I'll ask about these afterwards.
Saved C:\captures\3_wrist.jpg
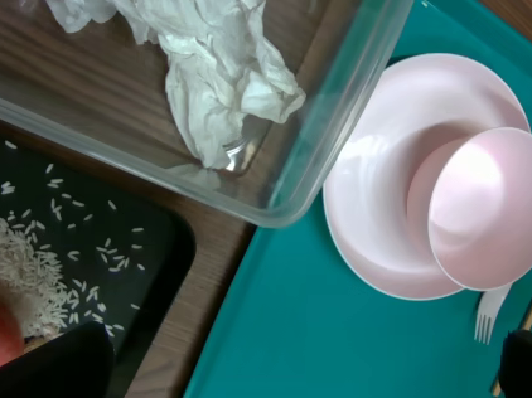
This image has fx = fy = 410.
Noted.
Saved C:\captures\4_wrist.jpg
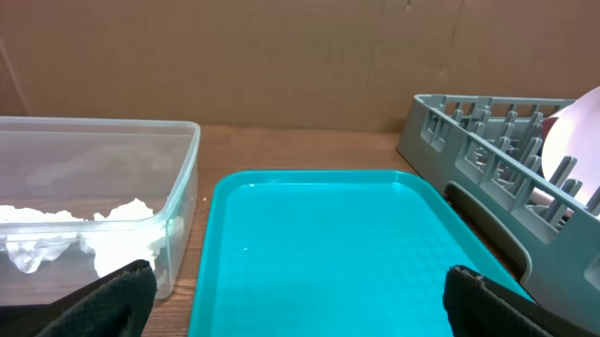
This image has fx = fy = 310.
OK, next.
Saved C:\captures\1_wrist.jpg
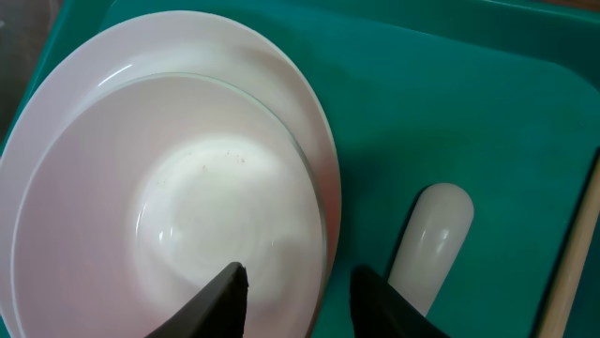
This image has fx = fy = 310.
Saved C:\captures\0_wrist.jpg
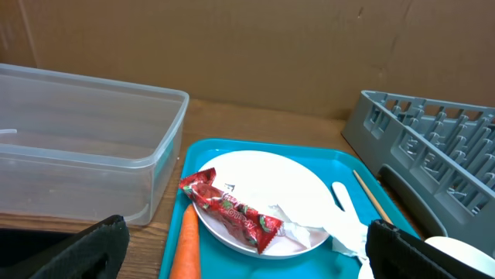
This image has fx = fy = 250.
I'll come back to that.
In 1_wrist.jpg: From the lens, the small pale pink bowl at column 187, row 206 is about 6 inches away.
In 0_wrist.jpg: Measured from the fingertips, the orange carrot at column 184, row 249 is 7 inches away.
